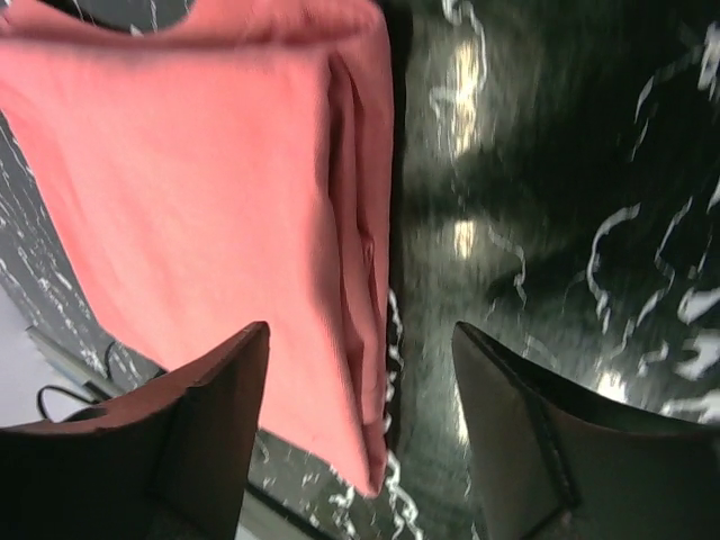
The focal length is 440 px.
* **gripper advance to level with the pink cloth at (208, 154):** 0.058 metres
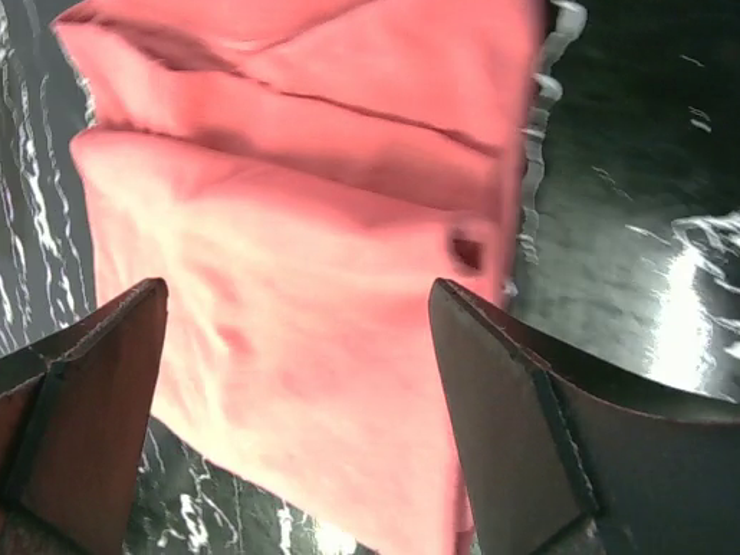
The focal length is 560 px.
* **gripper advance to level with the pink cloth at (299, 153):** 0.095 metres
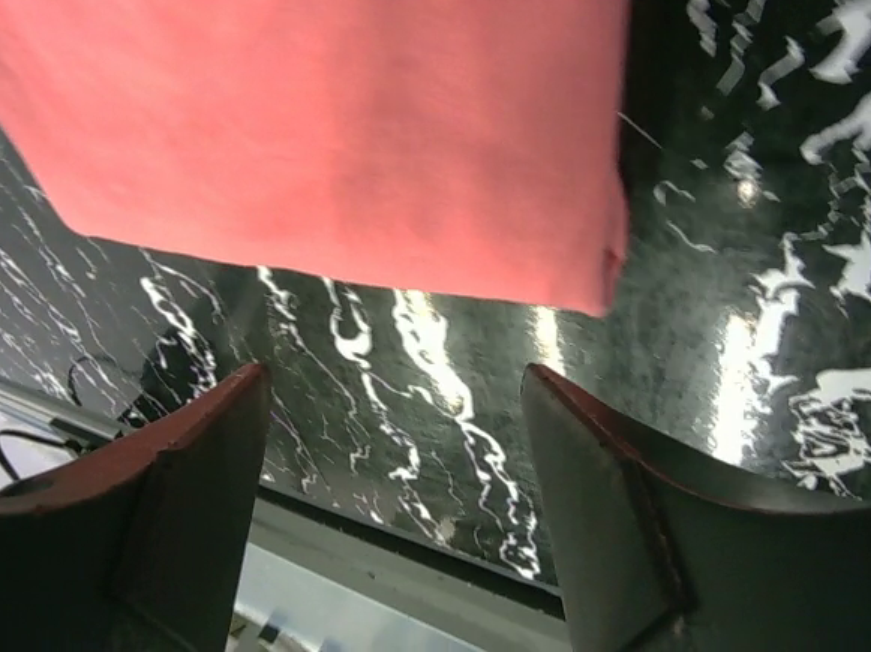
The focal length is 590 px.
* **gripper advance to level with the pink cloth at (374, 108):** 0.052 metres
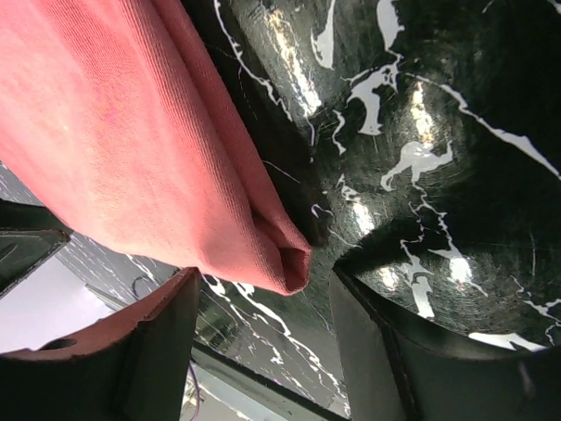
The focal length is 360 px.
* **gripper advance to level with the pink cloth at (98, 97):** 0.032 metres
